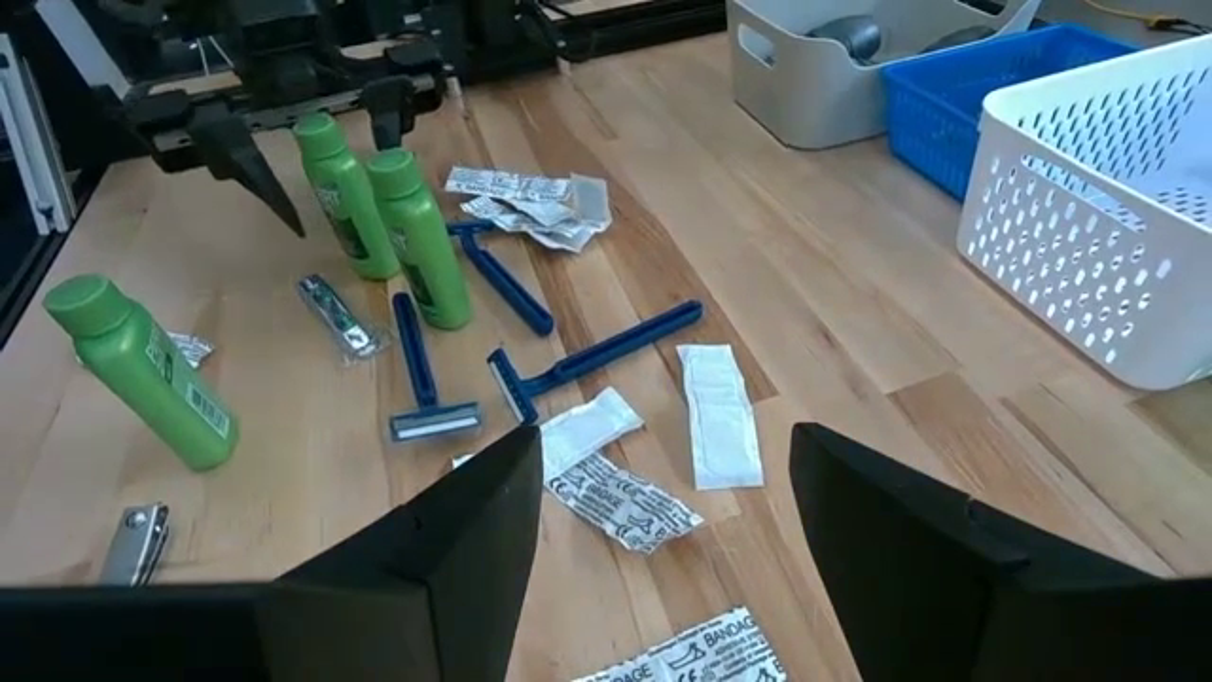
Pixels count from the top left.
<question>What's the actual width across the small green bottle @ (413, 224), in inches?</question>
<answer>1.0 inches</answer>
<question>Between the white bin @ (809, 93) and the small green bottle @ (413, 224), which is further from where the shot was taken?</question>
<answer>the white bin</answer>
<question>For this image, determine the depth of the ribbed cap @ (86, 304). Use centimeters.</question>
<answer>22.7 centimeters</answer>
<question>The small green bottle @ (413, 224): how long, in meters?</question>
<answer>0.099 meters</answer>
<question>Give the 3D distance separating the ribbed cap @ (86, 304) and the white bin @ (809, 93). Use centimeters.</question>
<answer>41.3 centimeters</answer>
